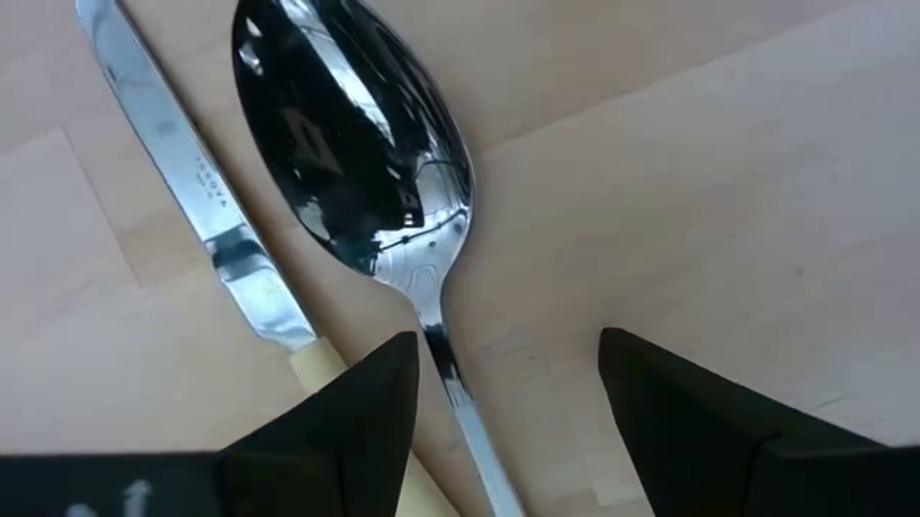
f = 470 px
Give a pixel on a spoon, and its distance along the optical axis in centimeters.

(361, 131), 9.1 centimeters

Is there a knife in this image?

Yes

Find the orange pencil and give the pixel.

I don't see any orange pencil in this image.

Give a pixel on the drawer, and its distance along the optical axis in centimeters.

I can't spot any drawer.

